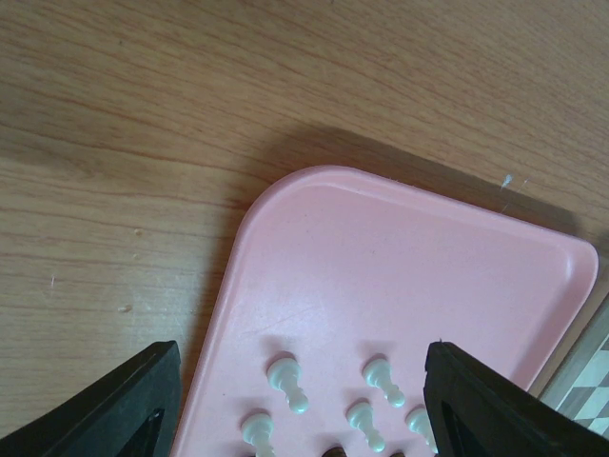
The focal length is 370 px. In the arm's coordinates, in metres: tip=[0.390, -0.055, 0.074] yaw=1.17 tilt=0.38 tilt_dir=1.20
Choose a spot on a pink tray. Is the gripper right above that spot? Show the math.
Pink tray: pixel (356, 266)
Spot straight below the gripper: (248, 264)
Gap right in the image ≈ 0.048 m
Gap up in the image ≈ -0.010 m
Image right, in the arm's axes = (cos(yaw), sin(yaw)) = (cos(1.17), sin(1.17)) = (0.390, 0.921)
Image up, in the arm's axes = (-sin(yaw), cos(yaw)) = (-0.921, 0.390)
Move = gap right * image right + gap up * image up = 0.048 * (0.390, 0.921) + (-0.010) * (-0.921, 0.390) = (0.028, 0.040) m
New position = tip + move = (0.390, -0.055) + (0.028, 0.040) = (0.418, -0.015) m
Distance to move = sqrt(0.028^2 + 0.040^2) = 0.049 m
Lined up (within 0.02 m)? 0.049 >= 0.02, so no
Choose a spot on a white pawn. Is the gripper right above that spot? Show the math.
White pawn: pixel (377, 371)
Spot straight below the gripper: (248, 264)
Gap right in the image ≈ 0.061 m
Gap up in the image ≈ -0.073 m
Image right, in the arm's axes = (cos(yaw), sin(yaw)) = (cos(1.17), sin(1.17)) = (0.390, 0.921)
Image up, in the arm's axes = (-sin(yaw), cos(yaw)) = (-0.921, 0.390)
Move = gap right * image right + gap up * image up = 0.061 * (0.390, 0.921) + (-0.073) * (-0.921, 0.390) = (0.091, 0.028) m
New position = tip + move = (0.390, -0.055) + (0.091, 0.028) = (0.481, -0.027) m
Distance to move = sqrt(0.091^2 + 0.028^2) = 0.095 m
Lined up (within 0.02 m)? 0.095 >= 0.02, so no
